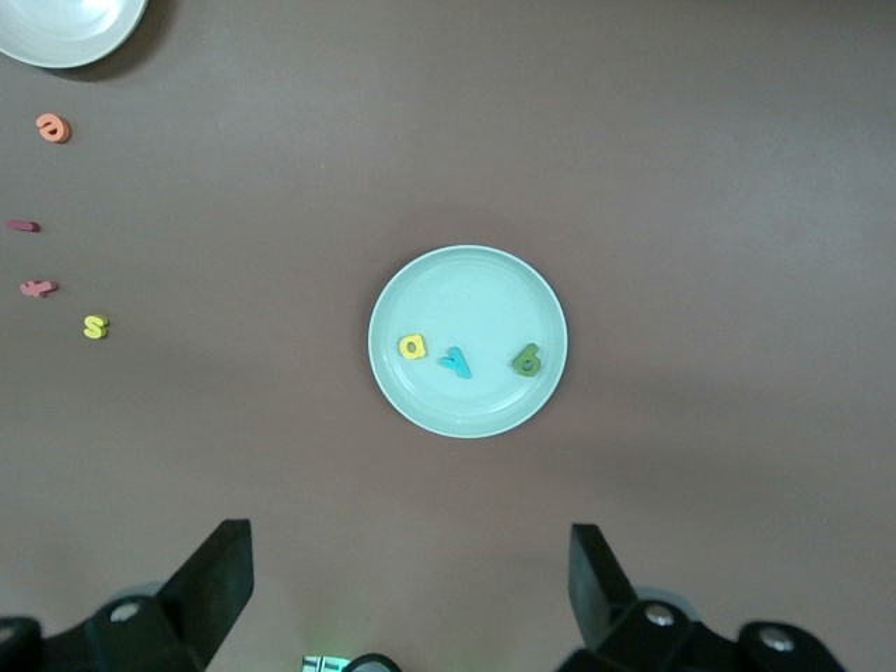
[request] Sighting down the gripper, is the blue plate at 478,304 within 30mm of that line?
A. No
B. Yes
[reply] A. No
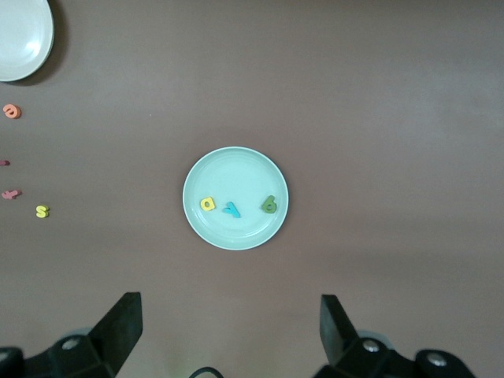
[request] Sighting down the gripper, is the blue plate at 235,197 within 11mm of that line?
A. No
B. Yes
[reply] A. No
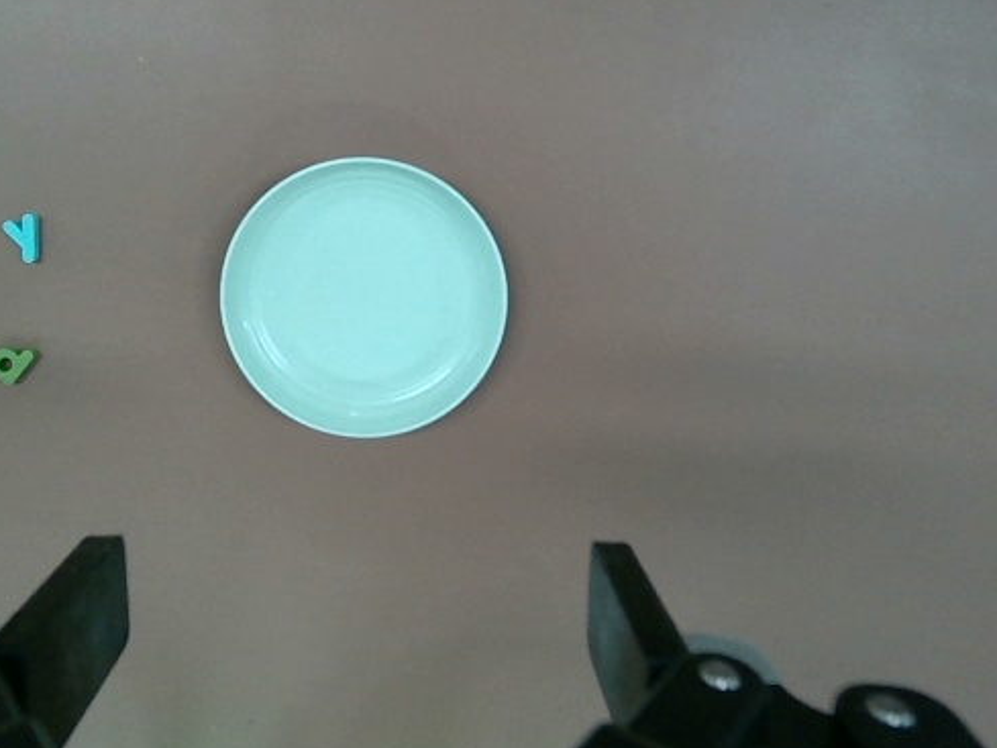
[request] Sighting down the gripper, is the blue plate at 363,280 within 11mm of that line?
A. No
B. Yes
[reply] A. No
